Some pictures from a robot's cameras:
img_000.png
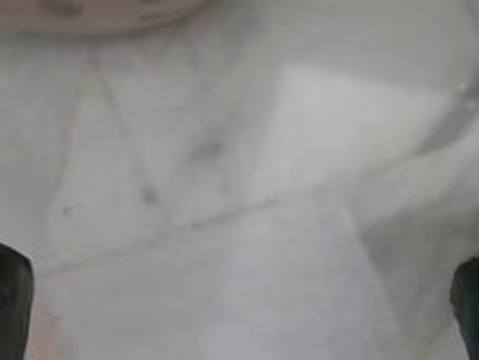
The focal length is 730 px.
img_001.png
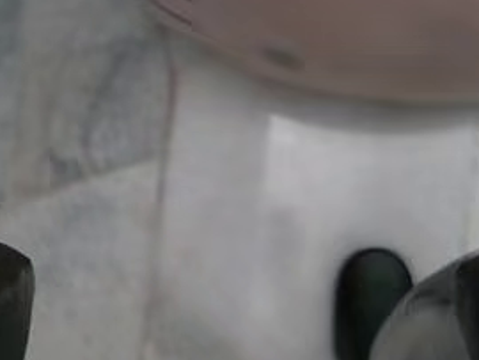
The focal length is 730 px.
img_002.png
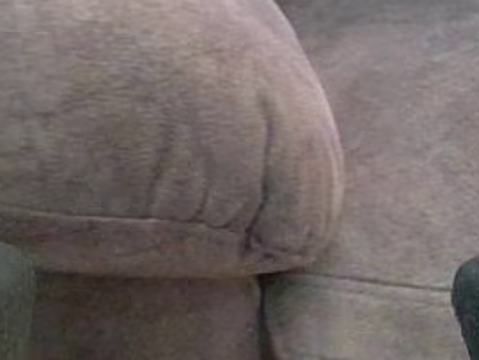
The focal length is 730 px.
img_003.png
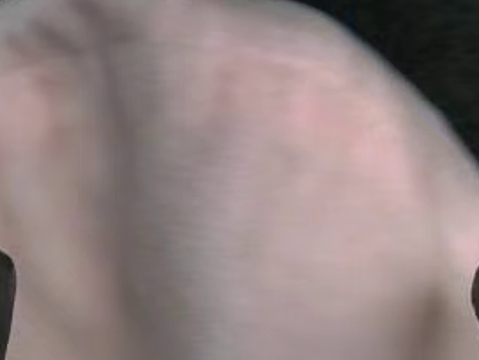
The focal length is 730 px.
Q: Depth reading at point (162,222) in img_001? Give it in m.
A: Roughly 0.636 m
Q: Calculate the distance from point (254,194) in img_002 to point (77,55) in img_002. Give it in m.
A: Roughly 0.074 m
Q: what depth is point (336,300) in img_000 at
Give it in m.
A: Roughly 0.620 m
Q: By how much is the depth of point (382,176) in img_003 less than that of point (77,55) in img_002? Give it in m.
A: 0.113 m
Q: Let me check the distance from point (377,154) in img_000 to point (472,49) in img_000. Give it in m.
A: Roughly 0.117 m
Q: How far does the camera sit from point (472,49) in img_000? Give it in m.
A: Roughly 0.619 m
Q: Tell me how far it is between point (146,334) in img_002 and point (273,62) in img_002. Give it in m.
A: Roughly 0.129 m
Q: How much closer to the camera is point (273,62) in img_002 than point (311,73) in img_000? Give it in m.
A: 0.370 m
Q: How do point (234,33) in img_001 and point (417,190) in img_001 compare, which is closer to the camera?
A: Point (234,33) in img_001
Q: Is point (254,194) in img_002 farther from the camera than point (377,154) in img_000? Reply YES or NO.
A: NO
